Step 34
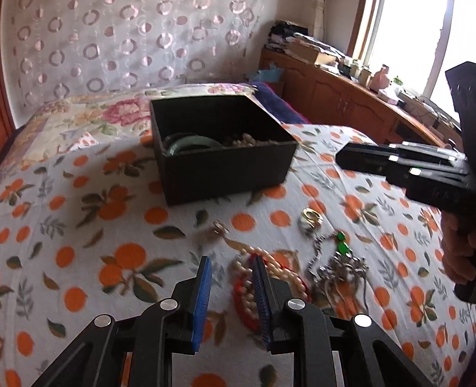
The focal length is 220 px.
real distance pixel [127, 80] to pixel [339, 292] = 209.9 centimeters.
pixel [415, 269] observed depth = 18.2 centimeters.
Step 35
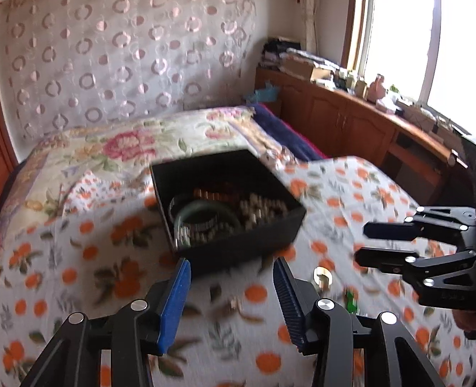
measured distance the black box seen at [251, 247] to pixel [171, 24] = 200.1 centimeters.
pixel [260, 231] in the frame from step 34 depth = 19.2 centimeters.
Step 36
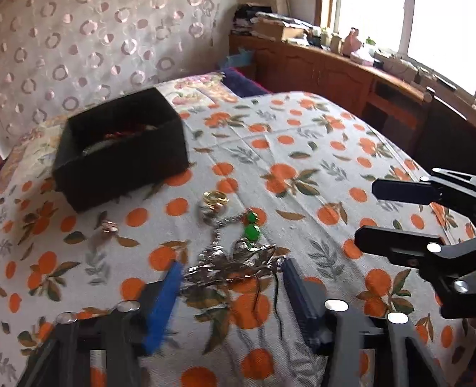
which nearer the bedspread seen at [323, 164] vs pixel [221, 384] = Pixel [221, 384].
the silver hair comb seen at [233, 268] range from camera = 14.8 centimeters.
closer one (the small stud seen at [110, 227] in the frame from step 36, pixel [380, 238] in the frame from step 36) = Pixel [380, 238] in the frame from step 36.
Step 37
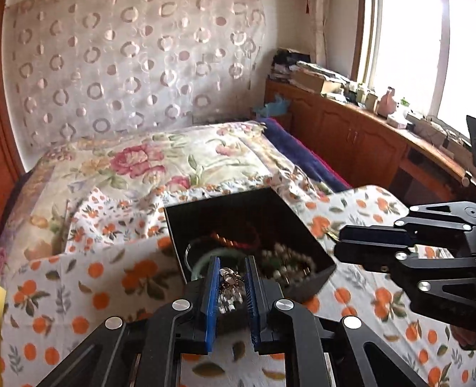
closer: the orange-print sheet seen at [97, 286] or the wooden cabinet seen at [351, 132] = The orange-print sheet.
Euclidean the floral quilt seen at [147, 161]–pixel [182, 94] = 114.1 centimeters.
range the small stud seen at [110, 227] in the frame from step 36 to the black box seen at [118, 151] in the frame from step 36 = 6.5 centimeters.
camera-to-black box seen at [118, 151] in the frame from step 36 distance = 16.2 centimeters.
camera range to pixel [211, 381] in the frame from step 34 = 9.9 centimeters.
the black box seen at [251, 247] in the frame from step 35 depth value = 19.7 centimeters.
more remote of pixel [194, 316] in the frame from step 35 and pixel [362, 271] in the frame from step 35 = Pixel [362, 271] in the frame from step 35.
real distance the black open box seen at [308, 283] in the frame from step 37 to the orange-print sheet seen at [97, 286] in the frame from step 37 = 21.5 centimeters.
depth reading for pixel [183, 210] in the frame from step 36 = 18.3 centimeters.
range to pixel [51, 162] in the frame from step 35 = 74.1 centimeters.
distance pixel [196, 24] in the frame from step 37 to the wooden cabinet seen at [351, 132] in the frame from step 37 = 152.4 centimeters.
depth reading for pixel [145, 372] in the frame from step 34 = 4.1 centimeters.
